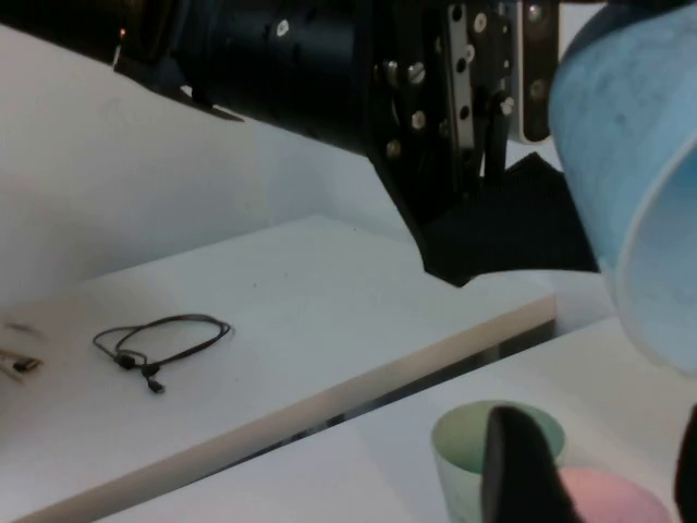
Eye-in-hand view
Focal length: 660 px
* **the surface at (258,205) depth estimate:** 1.283 meters
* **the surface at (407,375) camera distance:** 0.730 meters
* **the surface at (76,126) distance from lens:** 1.095 meters
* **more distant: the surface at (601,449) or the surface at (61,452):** the surface at (61,452)
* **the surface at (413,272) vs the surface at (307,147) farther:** the surface at (307,147)
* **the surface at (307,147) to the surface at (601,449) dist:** 0.806 meters
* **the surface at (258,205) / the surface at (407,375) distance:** 0.651 meters
